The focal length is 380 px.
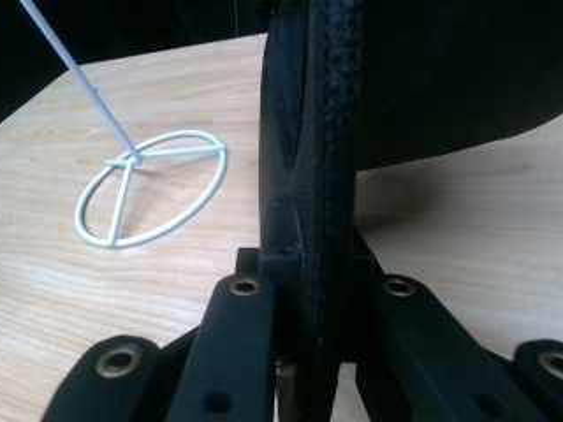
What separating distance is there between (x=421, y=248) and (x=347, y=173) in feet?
0.531

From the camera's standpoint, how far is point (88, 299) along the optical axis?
0.248 metres

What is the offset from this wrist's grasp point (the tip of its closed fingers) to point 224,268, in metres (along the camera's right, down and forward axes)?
(-0.038, 0.029, 0.120)

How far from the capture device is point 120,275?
255 millimetres

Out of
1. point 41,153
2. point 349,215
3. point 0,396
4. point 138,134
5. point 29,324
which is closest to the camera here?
point 349,215

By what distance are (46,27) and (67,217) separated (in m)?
0.161

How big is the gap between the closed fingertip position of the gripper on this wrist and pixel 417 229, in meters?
0.124

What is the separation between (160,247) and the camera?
10.35 inches

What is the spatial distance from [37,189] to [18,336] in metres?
0.187

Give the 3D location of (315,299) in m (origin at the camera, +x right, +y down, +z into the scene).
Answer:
(0.006, 0.015, 0.066)

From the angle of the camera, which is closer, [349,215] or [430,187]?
[349,215]

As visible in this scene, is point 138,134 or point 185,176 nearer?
point 185,176

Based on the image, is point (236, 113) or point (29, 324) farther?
point (236, 113)

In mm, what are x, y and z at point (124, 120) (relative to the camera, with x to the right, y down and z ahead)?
(-181, -104, 430)

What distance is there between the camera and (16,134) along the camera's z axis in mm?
504

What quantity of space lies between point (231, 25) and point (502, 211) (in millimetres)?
1534

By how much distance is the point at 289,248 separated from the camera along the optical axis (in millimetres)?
84

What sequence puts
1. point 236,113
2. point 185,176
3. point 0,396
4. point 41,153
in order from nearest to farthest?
point 0,396 → point 185,176 → point 236,113 → point 41,153

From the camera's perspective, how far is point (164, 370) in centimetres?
6.1

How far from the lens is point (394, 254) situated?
0.207 metres

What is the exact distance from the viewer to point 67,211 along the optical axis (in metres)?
0.329

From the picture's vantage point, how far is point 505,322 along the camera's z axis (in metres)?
0.168

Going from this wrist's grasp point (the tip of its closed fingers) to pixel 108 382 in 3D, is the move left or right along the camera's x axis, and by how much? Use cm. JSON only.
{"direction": "left", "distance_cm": 2.7}

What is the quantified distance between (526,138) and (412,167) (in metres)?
0.068

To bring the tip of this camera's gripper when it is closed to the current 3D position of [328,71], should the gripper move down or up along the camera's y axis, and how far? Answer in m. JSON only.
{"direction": "up", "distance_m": 0.026}

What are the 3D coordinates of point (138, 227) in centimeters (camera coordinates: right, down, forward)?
(-10.8, 1.3, 28.3)

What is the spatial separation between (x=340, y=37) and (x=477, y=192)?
0.197m
